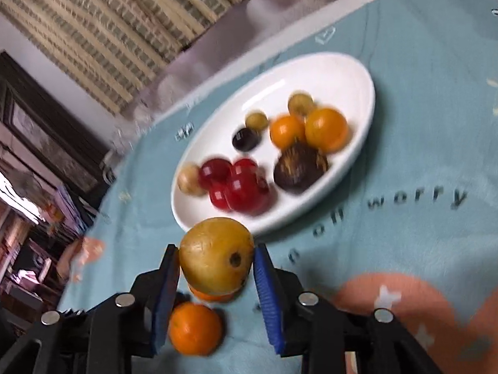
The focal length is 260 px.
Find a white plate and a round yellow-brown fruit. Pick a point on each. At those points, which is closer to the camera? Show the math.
White plate: pixel (337, 80), depth ≈ 23.3 cm
Round yellow-brown fruit: pixel (217, 250), depth ≈ 11.1 cm
Compare the depths: 11.1 < 23.3
Answer: round yellow-brown fruit
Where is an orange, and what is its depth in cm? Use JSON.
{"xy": [196, 327], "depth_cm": 16.5}
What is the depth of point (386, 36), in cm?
21.7
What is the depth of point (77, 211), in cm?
184.9
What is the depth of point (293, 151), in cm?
19.6
